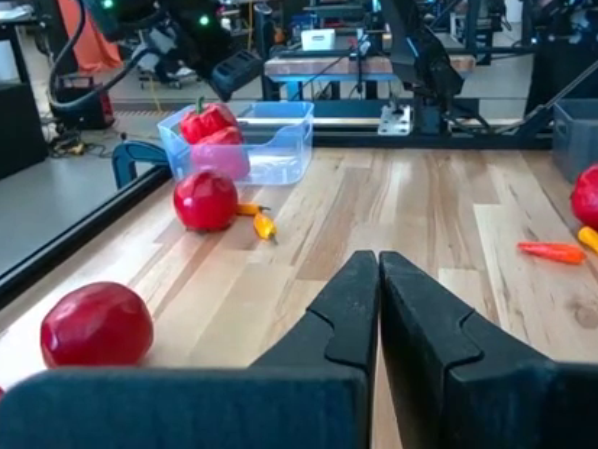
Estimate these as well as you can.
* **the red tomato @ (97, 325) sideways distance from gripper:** left 6.3 in
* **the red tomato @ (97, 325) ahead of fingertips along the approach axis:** 5.8 in
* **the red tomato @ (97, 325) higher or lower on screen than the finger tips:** lower
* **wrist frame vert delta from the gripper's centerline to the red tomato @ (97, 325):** down 4.7 in
